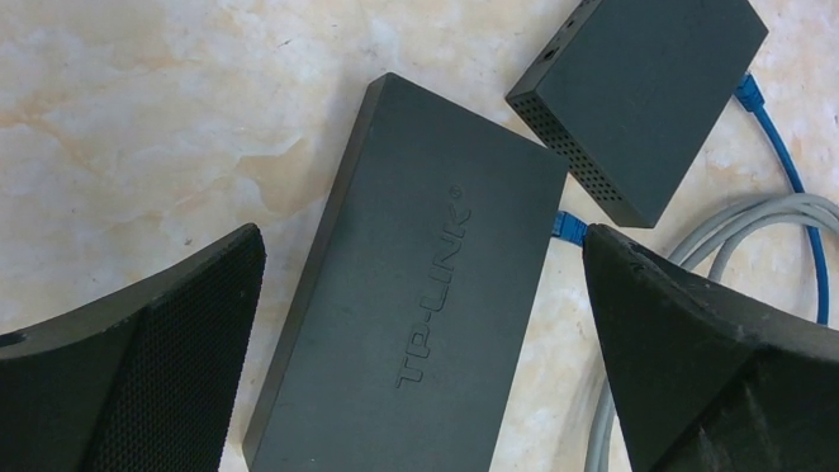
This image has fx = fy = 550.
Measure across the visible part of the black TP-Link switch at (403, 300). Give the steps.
Physical span ≈ 10.0 cm
Edge pixels: (305, 266), (521, 342)
Apparent span = √((521 - 305)² + (342 - 266)²) = 229 px
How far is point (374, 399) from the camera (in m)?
0.212
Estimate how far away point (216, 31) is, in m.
0.220
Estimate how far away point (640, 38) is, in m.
0.287
